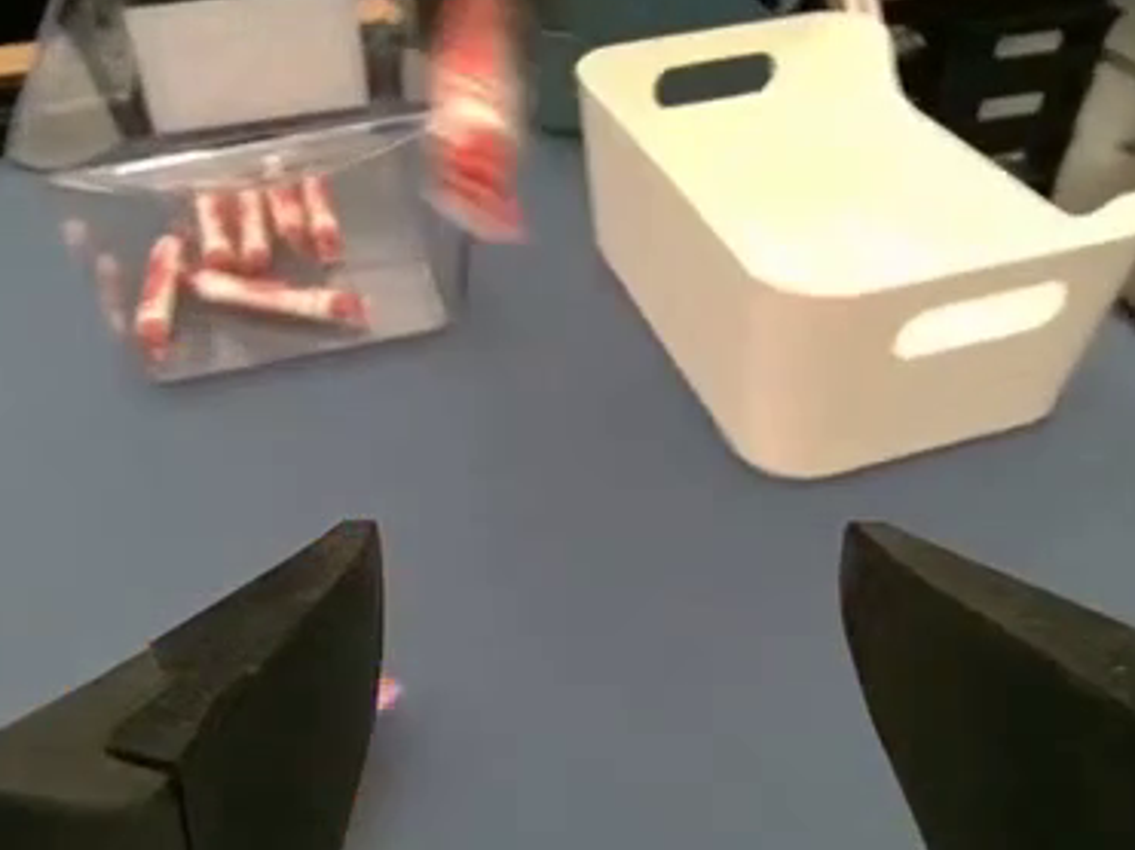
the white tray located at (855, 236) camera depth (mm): 430
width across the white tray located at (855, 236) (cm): 20.3
